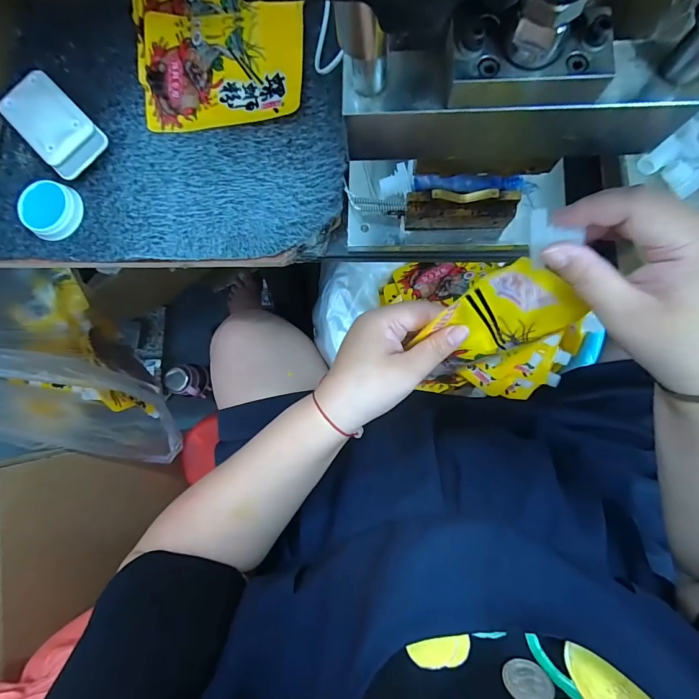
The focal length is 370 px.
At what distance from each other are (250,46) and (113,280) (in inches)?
29.78

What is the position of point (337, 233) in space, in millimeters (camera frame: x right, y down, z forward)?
(-13, -126, 408)

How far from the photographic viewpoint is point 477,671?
0.21 m

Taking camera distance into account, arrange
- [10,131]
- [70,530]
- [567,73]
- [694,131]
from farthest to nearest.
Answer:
1. [70,530]
2. [10,131]
3. [694,131]
4. [567,73]

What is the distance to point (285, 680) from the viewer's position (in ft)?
0.64

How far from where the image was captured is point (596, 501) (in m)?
0.35

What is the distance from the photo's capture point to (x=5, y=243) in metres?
0.41

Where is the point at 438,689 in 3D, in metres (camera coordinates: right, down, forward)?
(0.047, 0.181, 0.199)

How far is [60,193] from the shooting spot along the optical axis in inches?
15.61

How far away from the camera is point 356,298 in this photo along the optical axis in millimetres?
518

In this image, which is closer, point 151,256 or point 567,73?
point 567,73

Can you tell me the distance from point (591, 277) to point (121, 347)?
0.83 metres

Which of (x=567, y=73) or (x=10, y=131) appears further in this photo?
(x=10, y=131)

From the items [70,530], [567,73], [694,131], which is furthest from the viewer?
[70,530]

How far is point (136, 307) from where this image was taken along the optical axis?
40.46 inches

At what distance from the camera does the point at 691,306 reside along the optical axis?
0.20 m

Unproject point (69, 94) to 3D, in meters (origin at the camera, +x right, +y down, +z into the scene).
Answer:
(-0.310, -0.282, 0.411)

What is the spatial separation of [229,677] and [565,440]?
0.39 metres

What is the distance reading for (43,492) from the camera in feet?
1.83

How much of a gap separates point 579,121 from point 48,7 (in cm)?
59.7

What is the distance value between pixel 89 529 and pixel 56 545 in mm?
57

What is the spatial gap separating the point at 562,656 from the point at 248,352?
0.42 metres

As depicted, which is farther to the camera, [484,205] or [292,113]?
[292,113]
